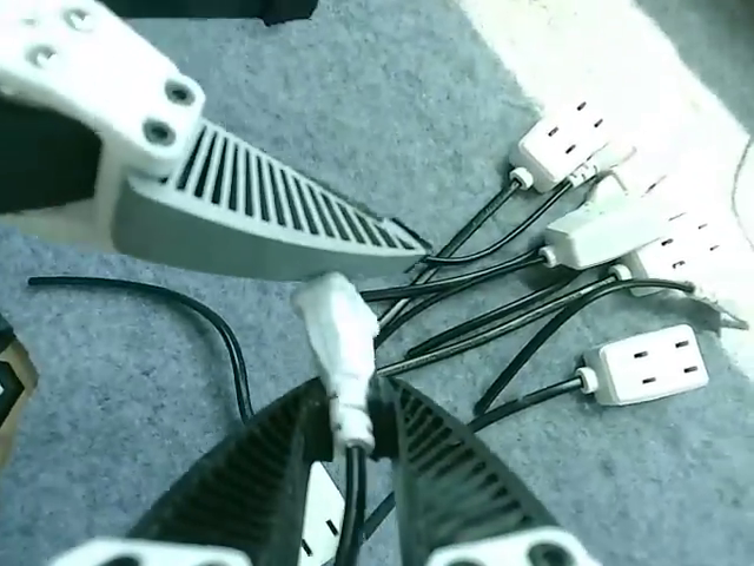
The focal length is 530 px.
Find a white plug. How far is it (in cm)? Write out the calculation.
Location: (336, 336)
Endpoints: (324, 274), (374, 440)
Apparent size = sqrt((374 - 324)^2 + (440 - 274)^2) = 173 px
Real size ≈ 3.8 cm
Depth = focal length * real size / apparent size = 530 * 3.8 / 173 = 11.6 cm
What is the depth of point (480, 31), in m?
0.287
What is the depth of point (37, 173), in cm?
8.9
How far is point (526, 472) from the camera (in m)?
0.238
